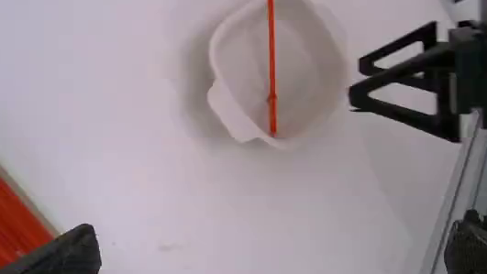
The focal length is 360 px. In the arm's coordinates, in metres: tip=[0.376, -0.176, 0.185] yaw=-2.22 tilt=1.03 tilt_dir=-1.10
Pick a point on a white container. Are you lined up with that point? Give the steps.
White container: pixel (310, 58)
Where the gripper would land if lowered vertically: (98, 260)
Gap right in the picture ≈ 0.210 m
Gap up in the picture ≈ 0.244 m
Picture right, in the arm's axes = (cos(yaw), sin(yaw)) = (cos(-2.22), sin(-2.22)) = (-0.605, -0.797)
Picture up, in the arm's axes = (-sin(yaw), cos(yaw)) = (0.797, -0.605)
Move = gap right * picture right + gap up * picture up = 0.210 * (-0.605, -0.797) + 0.244 * (0.797, -0.605) = (0.067, -0.315) m
Goal = tip + move = (0.376, -0.176) + (0.067, -0.315) = (0.443, -0.491) m
Length of the move = sqrt(0.067^2 + (-0.315)^2) = 0.322 m
Lined up (within 0.02 m)? 0.322 >= 0.02, so no
